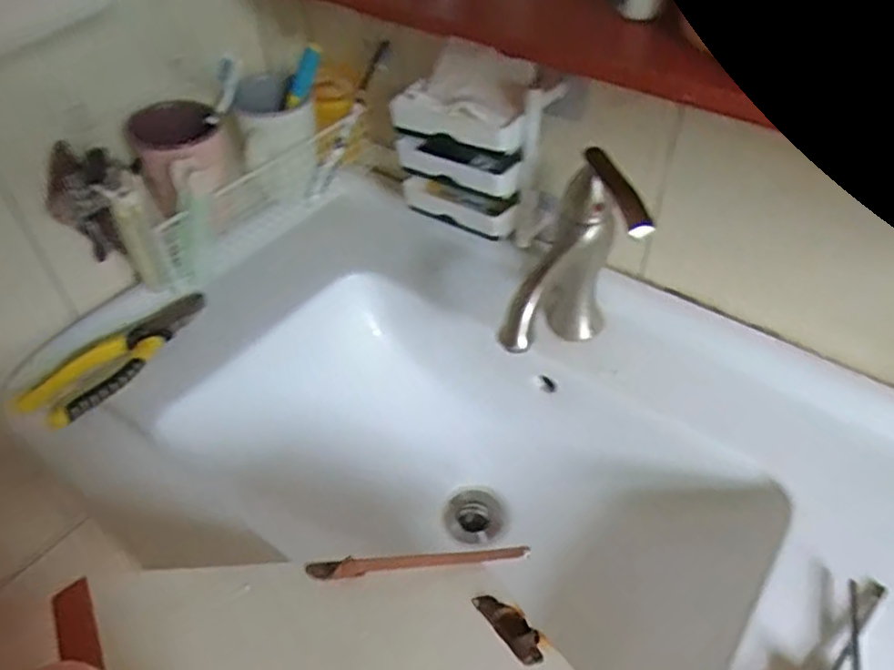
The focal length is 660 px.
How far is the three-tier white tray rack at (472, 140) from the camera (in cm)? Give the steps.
Edge pixels: (462, 41), (464, 229)
True span across the line of sight ~ 17.0 cm
Span in the image = sqrt((464 - 462)**2 + (229 - 41)**2) = 188 px
Depth = focal length * true span / span in the image = 660 * 17.0 / 188 = 59.7 cm
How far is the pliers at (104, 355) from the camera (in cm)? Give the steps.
Edge pixels: (29, 413), (199, 292)
True span across the line of sight ~ 19.3 cm
Span in the image = sqrt((199 - 29)**2 + (413 - 292)**2) = 209 px
Depth = focal length * true span / span in the image = 660 * 19.3 / 209 = 60.9 cm
